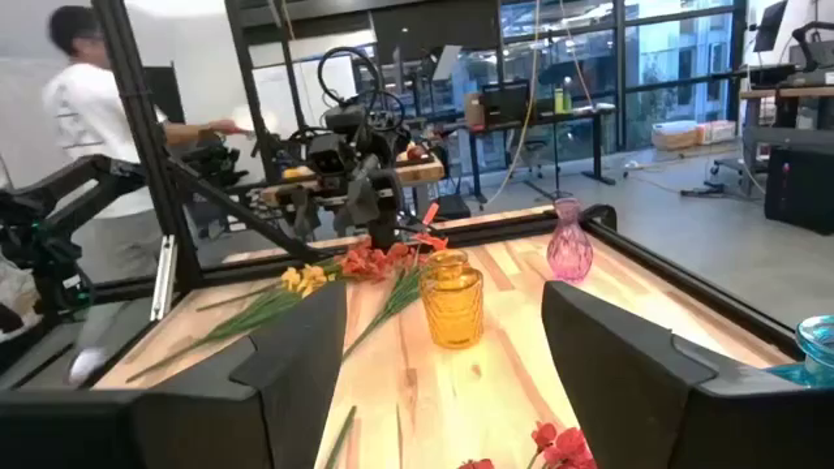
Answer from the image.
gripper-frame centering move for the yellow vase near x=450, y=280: 26 millimetres right / 152 millimetres down
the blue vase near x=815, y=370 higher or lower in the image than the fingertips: lower
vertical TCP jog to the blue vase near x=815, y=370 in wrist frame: 85 millimetres down
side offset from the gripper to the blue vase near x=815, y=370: 192 millimetres right
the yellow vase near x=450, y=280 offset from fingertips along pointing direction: 305 millimetres
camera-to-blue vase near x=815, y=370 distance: 211 millimetres
